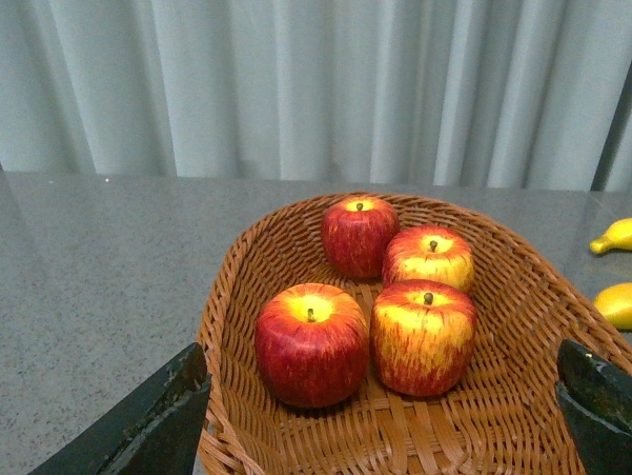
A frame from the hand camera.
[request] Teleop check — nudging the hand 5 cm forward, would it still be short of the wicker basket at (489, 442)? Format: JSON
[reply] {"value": true}
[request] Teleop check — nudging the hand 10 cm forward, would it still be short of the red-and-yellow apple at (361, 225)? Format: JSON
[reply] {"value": true}
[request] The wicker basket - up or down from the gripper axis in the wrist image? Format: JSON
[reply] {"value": "down"}
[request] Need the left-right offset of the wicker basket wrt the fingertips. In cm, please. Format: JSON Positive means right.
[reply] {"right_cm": 7.9}
